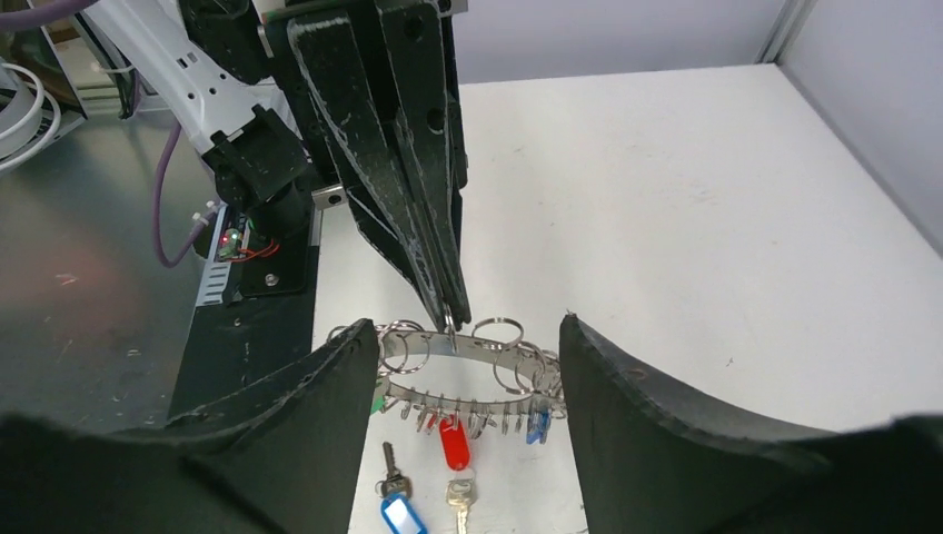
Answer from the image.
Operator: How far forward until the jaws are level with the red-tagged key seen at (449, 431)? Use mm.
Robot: 81 millimeters
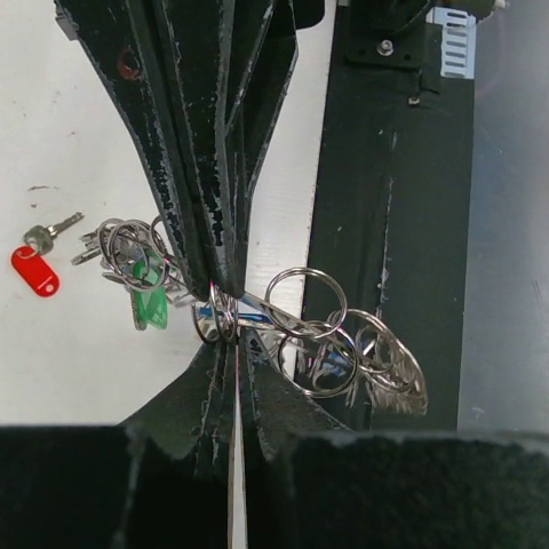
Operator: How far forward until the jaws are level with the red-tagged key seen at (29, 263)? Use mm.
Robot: 185 millimeters
